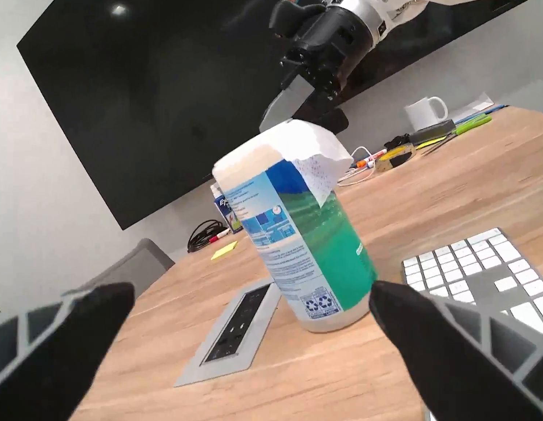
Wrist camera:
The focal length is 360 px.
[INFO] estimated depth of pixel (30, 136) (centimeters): 161.3
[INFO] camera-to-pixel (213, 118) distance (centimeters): 120.5
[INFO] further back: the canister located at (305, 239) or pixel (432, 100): pixel (432, 100)
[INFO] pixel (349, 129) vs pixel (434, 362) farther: pixel (349, 129)
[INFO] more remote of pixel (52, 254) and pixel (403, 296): pixel (52, 254)
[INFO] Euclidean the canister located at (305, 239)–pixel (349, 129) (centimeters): 97.7
